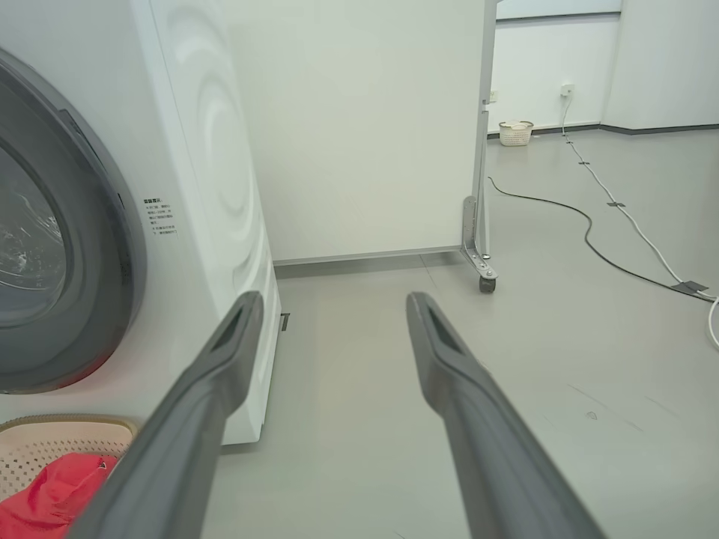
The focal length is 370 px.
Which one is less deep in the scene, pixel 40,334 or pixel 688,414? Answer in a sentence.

Looking at pixel 40,334 and pixel 688,414, what sits nearer the lens is pixel 40,334.

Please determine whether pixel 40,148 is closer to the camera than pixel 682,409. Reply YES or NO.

YES.

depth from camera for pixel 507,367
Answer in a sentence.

The depth of pixel 507,367 is 67 cm.

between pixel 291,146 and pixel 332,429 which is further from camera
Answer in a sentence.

Seen from the camera, of pixel 291,146 and pixel 332,429 the further one is pixel 291,146.

